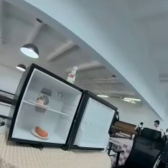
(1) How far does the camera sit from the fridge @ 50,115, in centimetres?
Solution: About 91.5 centimetres.
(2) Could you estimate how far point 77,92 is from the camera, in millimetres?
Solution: About 852 millimetres.
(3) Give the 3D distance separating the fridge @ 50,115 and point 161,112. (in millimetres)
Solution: About 5362 millimetres.
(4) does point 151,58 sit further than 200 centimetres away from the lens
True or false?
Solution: True.
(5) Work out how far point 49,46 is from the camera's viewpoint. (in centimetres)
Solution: About 454.4 centimetres.
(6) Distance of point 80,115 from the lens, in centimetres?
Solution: About 79.1 centimetres.
